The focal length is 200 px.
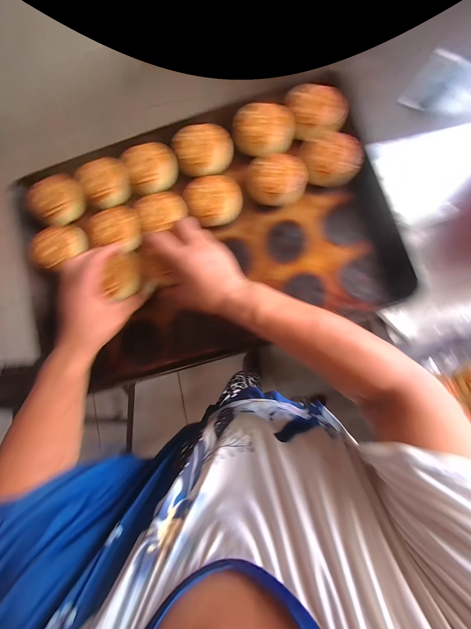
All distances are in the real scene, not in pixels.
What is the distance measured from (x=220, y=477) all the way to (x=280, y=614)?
115mm

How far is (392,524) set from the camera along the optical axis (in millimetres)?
152

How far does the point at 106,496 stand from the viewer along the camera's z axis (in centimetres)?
26.1

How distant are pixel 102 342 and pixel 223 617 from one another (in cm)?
27.2

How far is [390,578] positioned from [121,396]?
1588mm

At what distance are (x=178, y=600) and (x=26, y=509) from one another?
0.634ft

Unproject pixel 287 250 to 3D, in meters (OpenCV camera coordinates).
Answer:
(0.088, -0.107, 0.342)

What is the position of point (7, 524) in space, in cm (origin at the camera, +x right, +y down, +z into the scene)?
(-22.3, 20.5, 19.9)

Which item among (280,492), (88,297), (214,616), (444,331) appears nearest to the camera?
(214,616)

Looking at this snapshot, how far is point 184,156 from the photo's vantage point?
1.106 feet

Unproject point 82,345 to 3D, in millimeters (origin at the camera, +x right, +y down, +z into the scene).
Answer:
(-190, 39, 253)

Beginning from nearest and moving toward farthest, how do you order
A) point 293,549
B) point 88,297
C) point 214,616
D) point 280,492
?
point 214,616 < point 293,549 < point 280,492 < point 88,297

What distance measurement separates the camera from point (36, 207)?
0.36m

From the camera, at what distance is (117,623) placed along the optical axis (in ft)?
0.46

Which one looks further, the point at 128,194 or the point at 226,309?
the point at 128,194

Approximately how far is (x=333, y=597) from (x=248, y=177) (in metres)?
0.45

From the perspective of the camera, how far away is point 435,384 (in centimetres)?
19.9

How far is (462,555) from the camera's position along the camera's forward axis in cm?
11.7

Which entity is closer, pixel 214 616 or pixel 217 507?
pixel 214 616

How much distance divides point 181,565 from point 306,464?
13.6cm

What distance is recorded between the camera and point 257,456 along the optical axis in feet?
0.81

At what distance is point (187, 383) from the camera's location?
136.5cm

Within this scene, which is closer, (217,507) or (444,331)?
(217,507)
